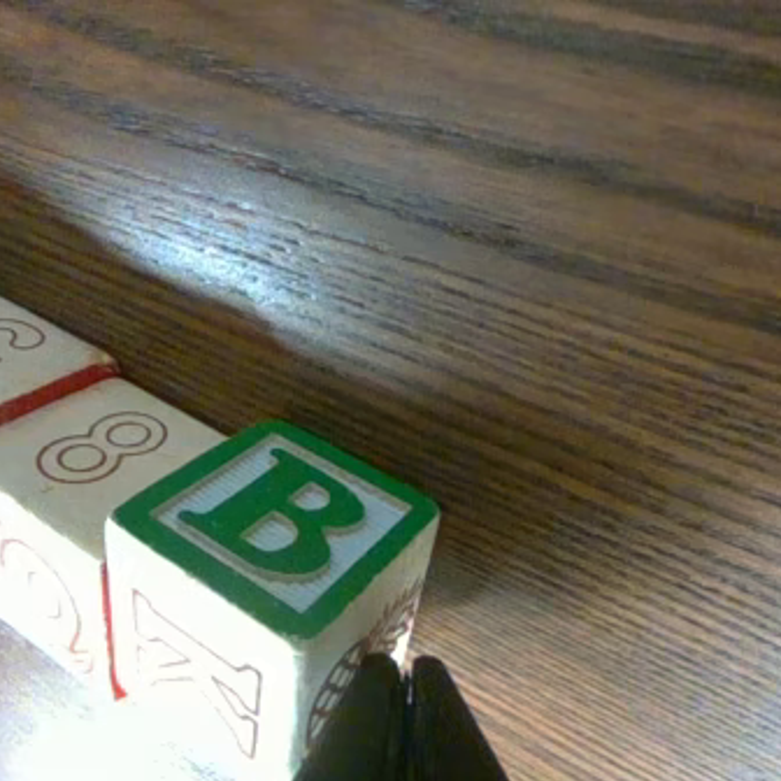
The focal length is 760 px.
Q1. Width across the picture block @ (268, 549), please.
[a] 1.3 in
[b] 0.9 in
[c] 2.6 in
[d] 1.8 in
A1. a

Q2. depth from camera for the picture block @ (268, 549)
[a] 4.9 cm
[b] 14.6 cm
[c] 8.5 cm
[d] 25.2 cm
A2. c

